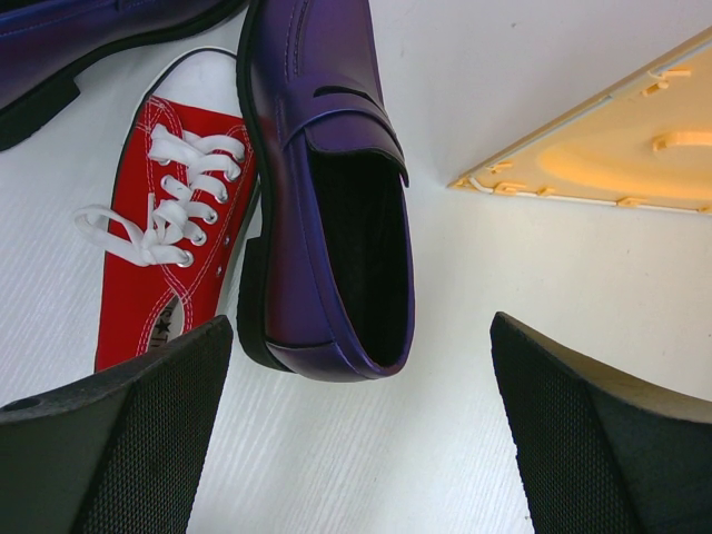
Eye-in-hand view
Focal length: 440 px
Tell me the x, y, z offset in mm from the gripper's fingertips to the dark purple loafer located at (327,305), along camera axes x right, y down, z forward.
Answer: -15, -1, 67
camera frame (x right, y down, z forward): where is the red sneaker relative to the fingertip point, in mm?
Answer: -105, -67, 111
